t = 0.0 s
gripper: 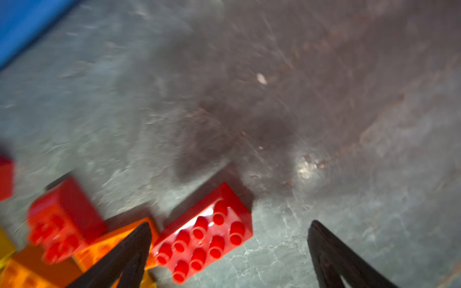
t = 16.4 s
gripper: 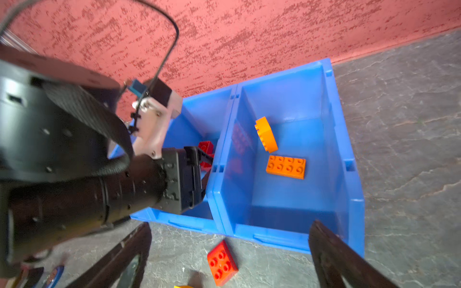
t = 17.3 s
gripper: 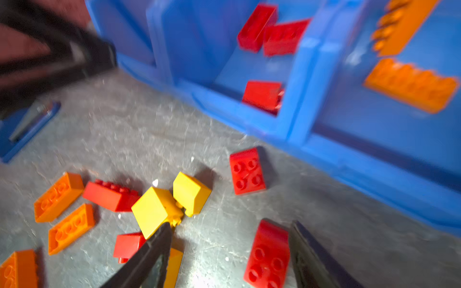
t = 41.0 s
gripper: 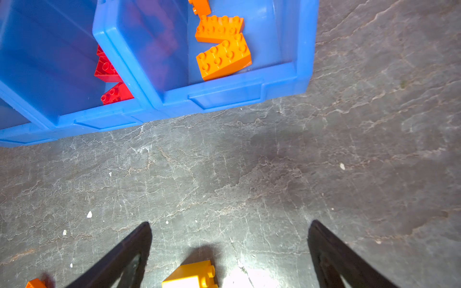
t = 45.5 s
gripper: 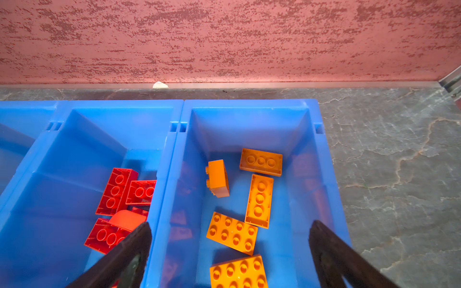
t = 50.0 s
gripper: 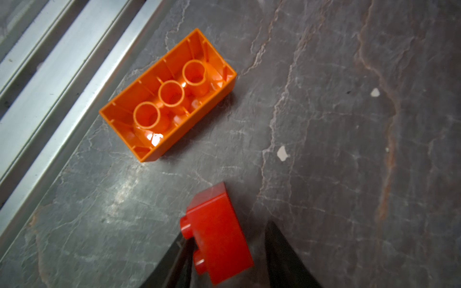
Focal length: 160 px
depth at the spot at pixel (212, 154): 4 inches
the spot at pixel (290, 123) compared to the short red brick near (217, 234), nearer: the short red brick near (217, 234)
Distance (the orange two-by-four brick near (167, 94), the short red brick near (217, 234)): 3 inches
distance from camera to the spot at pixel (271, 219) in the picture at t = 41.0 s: 7 inches
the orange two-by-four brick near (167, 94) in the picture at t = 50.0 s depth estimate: 3 inches
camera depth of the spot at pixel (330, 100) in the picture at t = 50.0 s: 4 inches
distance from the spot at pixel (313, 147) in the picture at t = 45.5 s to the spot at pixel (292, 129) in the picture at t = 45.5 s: 2 inches
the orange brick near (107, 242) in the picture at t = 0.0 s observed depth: 5 inches
